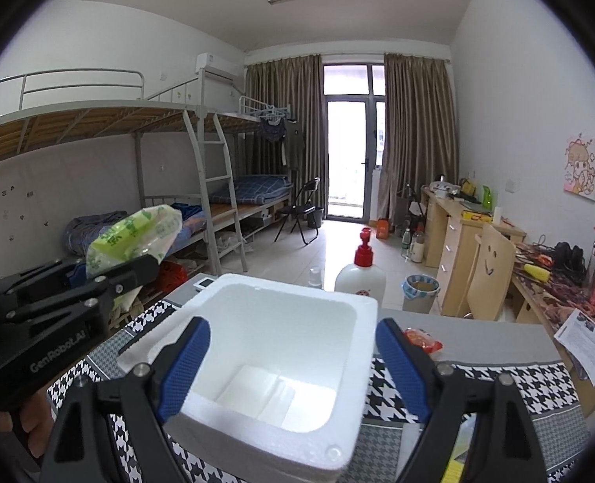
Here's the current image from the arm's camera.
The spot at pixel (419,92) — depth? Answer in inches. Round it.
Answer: Approx. 105 in
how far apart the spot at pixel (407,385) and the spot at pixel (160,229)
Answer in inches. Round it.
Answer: Approx. 7 in
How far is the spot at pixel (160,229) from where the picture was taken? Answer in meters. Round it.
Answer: Approx. 0.15 m
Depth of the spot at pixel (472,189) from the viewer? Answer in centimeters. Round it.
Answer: Approx. 212 cm
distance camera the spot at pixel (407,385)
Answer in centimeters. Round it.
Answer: Approx. 7 cm
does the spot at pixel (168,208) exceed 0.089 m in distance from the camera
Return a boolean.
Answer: True
